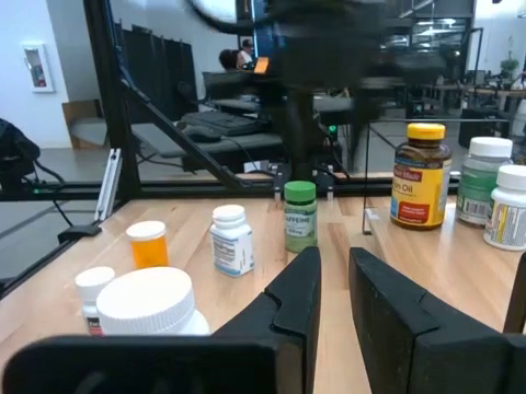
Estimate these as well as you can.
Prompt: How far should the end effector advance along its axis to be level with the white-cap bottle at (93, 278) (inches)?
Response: Approx. 7.3 inches.

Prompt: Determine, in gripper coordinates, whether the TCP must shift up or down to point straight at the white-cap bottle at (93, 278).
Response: To aim directly at the white-cap bottle at (93, 278), the end effector must shift, in its own frame, down.

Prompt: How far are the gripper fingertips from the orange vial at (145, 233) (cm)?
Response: The fingertips are 38.0 centimetres from the orange vial at (145, 233).

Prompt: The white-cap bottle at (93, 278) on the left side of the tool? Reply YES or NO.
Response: YES

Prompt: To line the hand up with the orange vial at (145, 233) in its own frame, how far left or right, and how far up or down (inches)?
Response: The alignment correction needed for the orange vial at (145, 233) in the gripper's frame is 8.0 inches left and 5.3 inches down.

